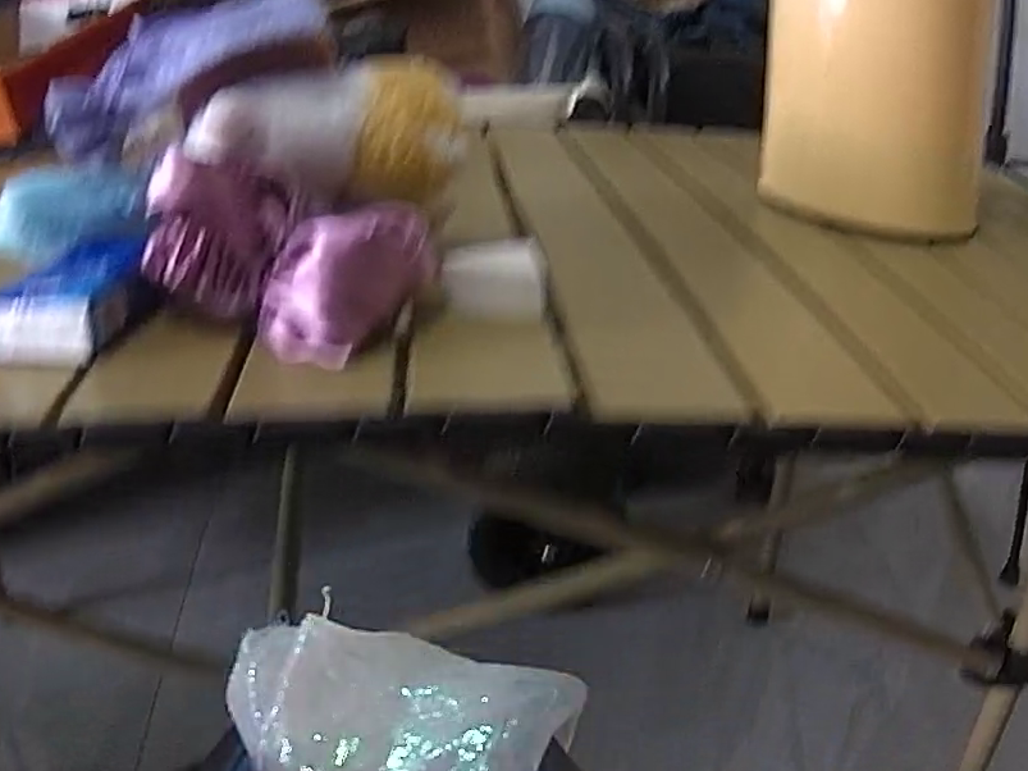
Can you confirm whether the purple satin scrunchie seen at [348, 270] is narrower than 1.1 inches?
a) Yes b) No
b
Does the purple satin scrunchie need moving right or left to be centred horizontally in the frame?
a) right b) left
a
